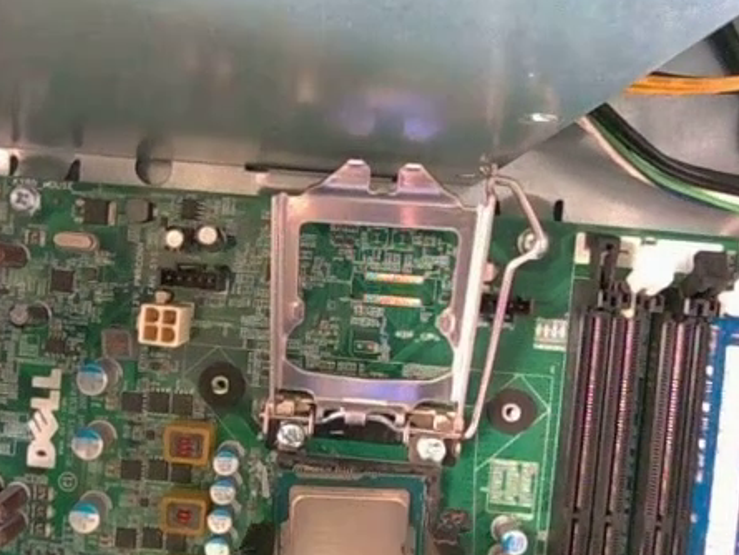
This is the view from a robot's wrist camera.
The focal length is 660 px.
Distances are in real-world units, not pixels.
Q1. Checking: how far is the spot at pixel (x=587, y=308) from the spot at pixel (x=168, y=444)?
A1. The distance is about 11.0 centimetres.

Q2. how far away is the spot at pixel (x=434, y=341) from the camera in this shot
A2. It's about 17.0 centimetres away.

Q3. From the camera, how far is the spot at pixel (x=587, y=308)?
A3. Looks like 16.9 centimetres.

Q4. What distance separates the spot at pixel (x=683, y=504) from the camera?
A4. 16.8 centimetres or so.

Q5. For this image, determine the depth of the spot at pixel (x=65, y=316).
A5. Depth: 16.6 centimetres.

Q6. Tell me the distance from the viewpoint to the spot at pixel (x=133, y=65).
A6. Close to 9.1 centimetres.

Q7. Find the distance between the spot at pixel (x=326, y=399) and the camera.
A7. Its depth is about 16.3 centimetres.

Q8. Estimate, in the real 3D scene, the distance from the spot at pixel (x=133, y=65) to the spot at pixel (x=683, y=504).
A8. About 16.0 centimetres.

